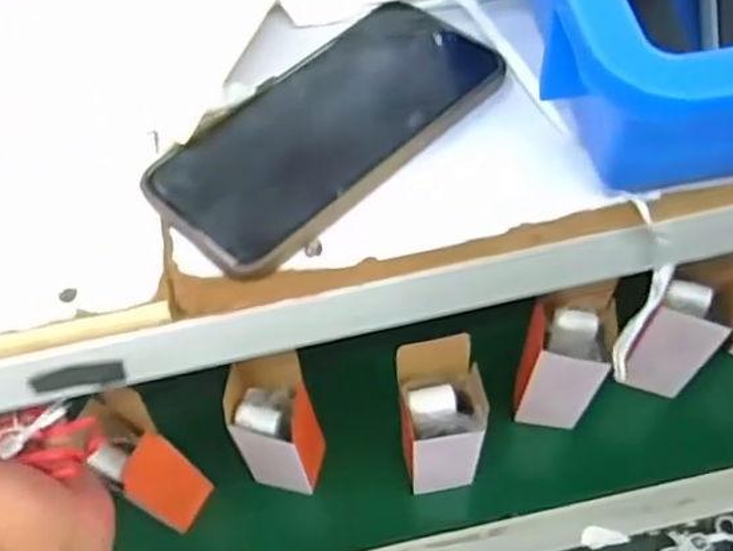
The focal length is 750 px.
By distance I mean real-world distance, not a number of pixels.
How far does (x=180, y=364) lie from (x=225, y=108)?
116 millimetres

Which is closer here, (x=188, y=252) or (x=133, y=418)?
(x=188, y=252)

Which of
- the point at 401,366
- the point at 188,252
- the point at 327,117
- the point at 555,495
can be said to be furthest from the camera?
the point at 555,495

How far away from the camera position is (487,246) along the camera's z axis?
30.4cm

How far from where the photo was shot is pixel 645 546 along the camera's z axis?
0.732 meters

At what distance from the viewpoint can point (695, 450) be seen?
922mm

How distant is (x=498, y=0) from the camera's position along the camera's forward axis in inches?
13.82

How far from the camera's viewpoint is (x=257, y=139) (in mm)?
324

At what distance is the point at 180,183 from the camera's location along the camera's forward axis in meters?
0.309

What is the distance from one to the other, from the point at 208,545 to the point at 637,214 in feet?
2.072

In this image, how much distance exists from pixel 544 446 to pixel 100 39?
71.7 centimetres

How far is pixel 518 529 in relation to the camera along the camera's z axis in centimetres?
75.1

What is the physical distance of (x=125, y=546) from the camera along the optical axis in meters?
0.744

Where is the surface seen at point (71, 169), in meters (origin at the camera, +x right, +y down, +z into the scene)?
(-0.135, -0.049, 0.339)

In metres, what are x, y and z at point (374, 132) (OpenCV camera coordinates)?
(0.003, -0.061, 0.317)

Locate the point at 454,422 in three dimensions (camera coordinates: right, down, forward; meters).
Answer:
(0.074, 0.123, 0.632)

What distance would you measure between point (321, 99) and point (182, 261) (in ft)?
0.325

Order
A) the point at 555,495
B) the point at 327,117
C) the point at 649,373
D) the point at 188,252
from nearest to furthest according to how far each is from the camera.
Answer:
the point at 188,252 → the point at 327,117 → the point at 649,373 → the point at 555,495

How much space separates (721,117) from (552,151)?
6.5 cm

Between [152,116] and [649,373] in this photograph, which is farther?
[649,373]

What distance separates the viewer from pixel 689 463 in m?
0.927

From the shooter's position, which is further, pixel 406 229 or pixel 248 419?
pixel 248 419

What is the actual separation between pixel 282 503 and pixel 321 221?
0.577 metres
